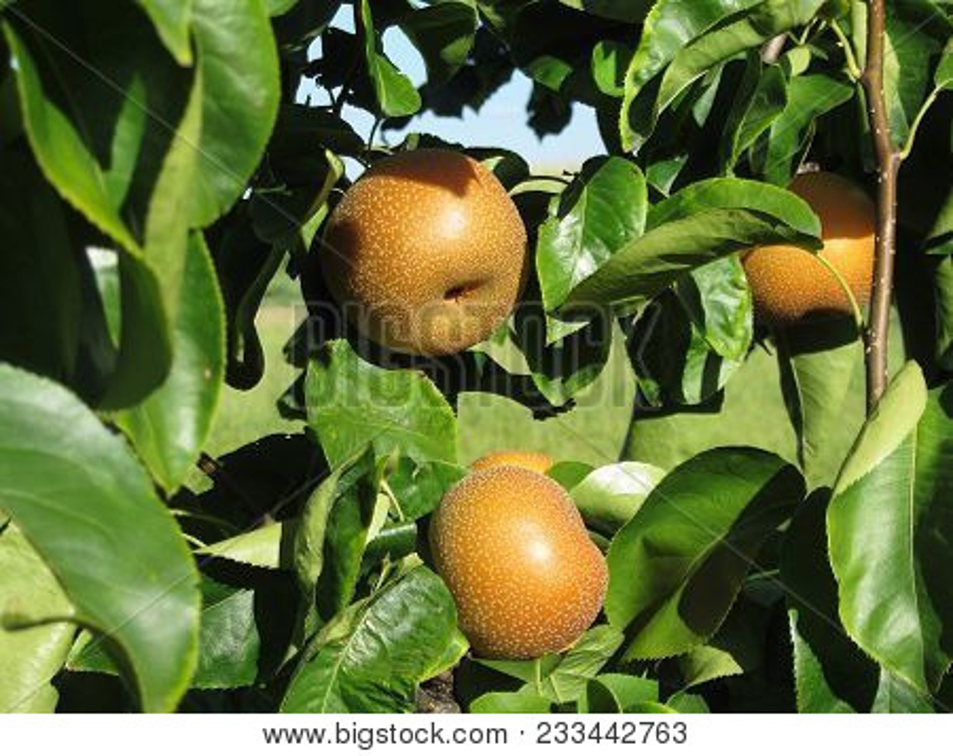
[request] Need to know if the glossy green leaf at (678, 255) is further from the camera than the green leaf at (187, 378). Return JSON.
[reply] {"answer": true}
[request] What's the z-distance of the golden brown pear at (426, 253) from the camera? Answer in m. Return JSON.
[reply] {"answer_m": 0.808}
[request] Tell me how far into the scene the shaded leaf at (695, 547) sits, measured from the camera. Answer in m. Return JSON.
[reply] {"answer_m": 0.806}
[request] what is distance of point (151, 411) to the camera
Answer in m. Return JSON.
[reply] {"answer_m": 0.594}
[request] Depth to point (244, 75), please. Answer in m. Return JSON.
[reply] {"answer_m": 0.587}
